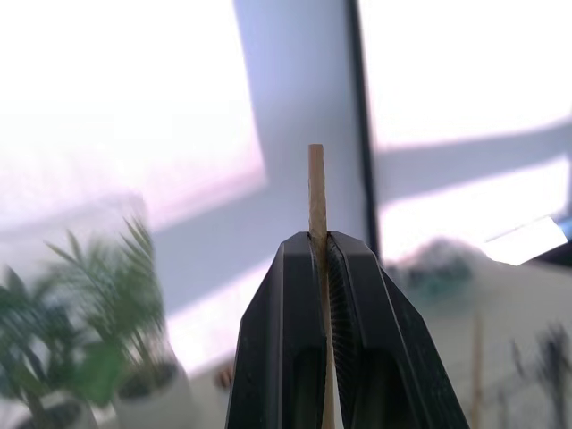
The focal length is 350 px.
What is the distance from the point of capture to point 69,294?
434 millimetres

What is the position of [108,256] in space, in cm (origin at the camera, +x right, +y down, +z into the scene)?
(-23.0, 5.0, 45.8)

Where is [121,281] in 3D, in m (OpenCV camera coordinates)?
(-0.210, 0.081, 0.453)

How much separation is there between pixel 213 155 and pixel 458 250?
21.86 inches

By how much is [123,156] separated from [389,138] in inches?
28.40

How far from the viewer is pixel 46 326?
0.425 m

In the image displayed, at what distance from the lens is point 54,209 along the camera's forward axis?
0.623 metres

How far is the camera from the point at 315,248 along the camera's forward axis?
9.3 centimetres

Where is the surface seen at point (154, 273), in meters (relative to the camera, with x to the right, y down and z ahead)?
(-0.178, 0.076, 0.479)

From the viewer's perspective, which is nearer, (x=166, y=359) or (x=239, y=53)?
(x=166, y=359)

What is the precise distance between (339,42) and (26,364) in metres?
0.905

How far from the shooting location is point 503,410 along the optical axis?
0.431 metres

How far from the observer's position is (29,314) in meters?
0.418

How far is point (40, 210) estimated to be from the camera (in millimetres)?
613

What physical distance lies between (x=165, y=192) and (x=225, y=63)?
1.006ft

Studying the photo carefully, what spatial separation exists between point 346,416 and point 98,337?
0.469 metres

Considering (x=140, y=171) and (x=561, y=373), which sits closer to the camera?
(x=561, y=373)

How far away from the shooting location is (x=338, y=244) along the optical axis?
0.086 metres

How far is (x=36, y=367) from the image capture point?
0.421 m

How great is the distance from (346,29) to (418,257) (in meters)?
0.609
